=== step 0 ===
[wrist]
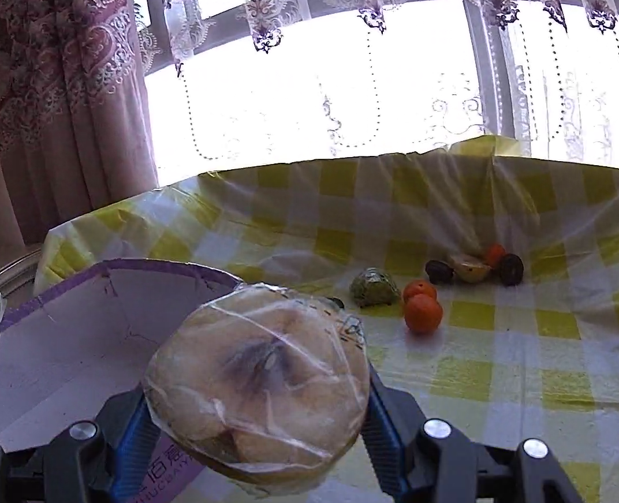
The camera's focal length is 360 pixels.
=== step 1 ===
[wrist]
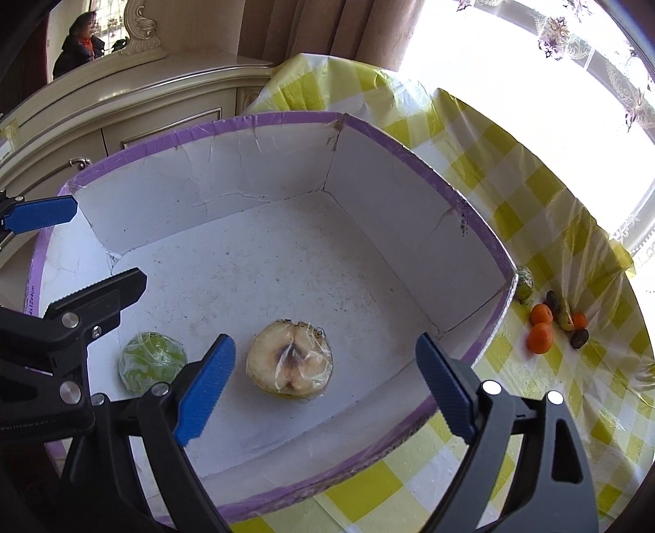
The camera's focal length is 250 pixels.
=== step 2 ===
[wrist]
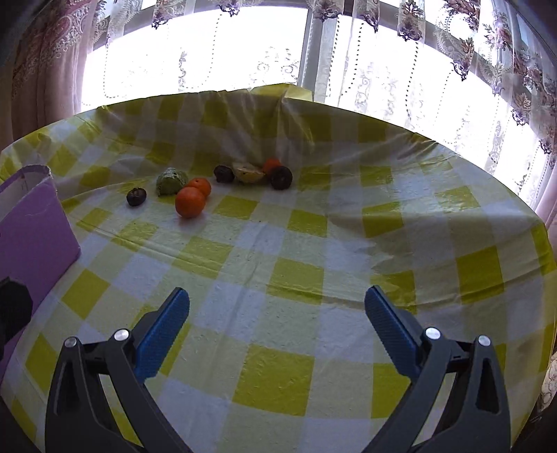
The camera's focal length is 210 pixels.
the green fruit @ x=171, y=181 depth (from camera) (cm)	32.6
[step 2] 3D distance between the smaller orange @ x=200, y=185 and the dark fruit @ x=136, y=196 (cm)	11.4
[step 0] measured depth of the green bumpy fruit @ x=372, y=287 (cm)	44.3
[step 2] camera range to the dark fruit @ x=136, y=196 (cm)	29.4
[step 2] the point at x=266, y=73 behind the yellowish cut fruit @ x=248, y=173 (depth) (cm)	8.0
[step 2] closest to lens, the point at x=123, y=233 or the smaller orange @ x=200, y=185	point at x=123, y=233
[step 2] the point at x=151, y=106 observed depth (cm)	36.3
